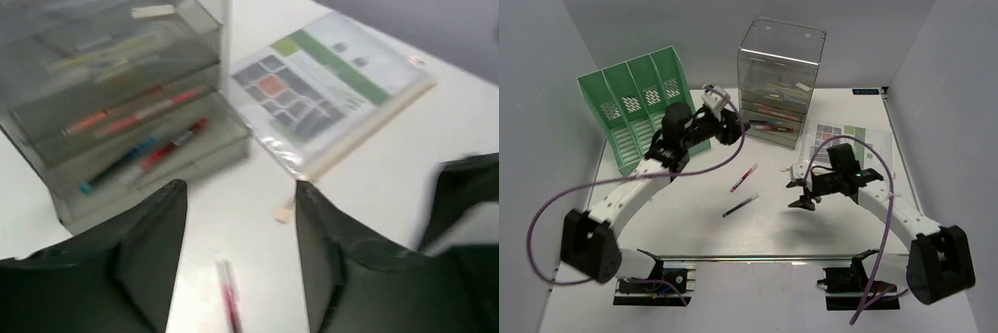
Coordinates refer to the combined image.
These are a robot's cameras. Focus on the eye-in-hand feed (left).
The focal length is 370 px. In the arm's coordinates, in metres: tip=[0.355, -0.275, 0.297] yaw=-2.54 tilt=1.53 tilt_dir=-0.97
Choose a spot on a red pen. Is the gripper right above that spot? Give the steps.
Red pen: pixel (232, 311)
Going straight down, the gripper lands at: (226, 326)
Offset right in the picture ≈ 0.005 m
Offset up in the picture ≈ 0.016 m
Picture right, in the arm's axes = (cos(yaw), sin(yaw)) = (cos(-2.54), sin(-2.54)) = (-0.824, -0.566)
Picture up, in the arm's axes = (-sin(yaw), cos(yaw)) = (0.566, -0.824)
Move = offset right × picture right + offset up × picture up = 0.005 × (-0.824, -0.566) + 0.016 × (0.566, -0.824) = (0.005, -0.016) m
Target = tip + move = (0.355, -0.275) + (0.005, -0.016) = (0.360, -0.291) m
Length of the move = √(0.005² + (-0.016)²) = 0.017 m
Lined up (within 0.02 m)? 0.017 < 0.02, so yes
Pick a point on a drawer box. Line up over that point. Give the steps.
Drawer box: pixel (102, 88)
Going straight down, the gripper lands at: (226, 326)
Offset right in the picture ≈ -0.143 m
Offset up in the picture ≈ 0.199 m
Picture right, in the arm's axes = (cos(yaw), sin(yaw)) = (cos(-2.54), sin(-2.54)) = (-0.824, -0.566)
Picture up, in the arm's axes = (-sin(yaw), cos(yaw)) = (0.566, -0.824)
Move = offset right × picture right + offset up × picture up = -0.143 × (-0.824, -0.566) + 0.199 × (0.566, -0.824) = (0.230, -0.083) m
Target = tip + move = (0.355, -0.275) + (0.230, -0.083) = (0.585, -0.358) m
Length of the move = √(0.230² + (-0.083)²) = 0.245 m
Already lined up (within 0.02 m)? 0.245 ≥ 0.02, so no
